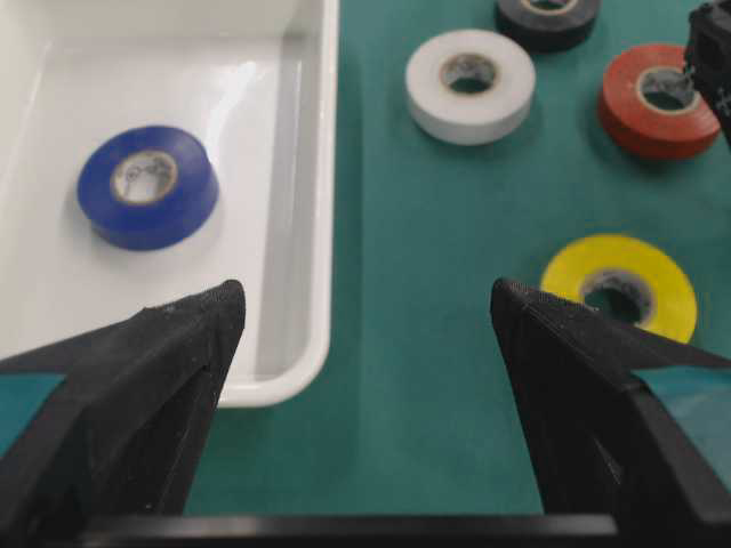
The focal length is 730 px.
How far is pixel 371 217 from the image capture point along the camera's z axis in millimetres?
410

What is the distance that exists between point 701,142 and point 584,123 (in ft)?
0.216

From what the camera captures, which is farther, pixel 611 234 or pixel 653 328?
pixel 611 234

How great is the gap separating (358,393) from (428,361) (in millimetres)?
39

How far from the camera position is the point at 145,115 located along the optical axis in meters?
0.459

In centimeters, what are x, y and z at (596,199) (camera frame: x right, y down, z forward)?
(13.5, -3.9, 40.7)

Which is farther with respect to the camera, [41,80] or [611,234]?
[41,80]

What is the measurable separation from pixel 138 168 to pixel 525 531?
0.384 m

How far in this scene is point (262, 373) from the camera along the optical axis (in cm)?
36.9

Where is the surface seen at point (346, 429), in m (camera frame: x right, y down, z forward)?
(-0.005, 0.078, 0.351)

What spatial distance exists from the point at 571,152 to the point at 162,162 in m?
0.236

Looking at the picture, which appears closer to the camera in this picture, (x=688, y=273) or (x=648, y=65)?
(x=688, y=273)

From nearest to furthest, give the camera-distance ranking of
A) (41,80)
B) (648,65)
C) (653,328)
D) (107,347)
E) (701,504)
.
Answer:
(701,504)
(107,347)
(653,328)
(648,65)
(41,80)

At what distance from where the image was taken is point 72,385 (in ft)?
0.270

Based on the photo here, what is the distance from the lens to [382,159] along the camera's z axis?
16.93 inches

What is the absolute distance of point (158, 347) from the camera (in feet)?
0.324

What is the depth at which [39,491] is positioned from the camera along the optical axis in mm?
69

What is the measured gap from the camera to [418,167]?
42.5 centimetres

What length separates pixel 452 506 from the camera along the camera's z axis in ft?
1.087

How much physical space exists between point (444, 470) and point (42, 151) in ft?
1.015

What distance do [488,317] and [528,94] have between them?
13.9 cm

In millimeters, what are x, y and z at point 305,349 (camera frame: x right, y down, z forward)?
(-23, 38, 335)

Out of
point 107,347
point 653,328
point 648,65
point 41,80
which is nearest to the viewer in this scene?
point 107,347
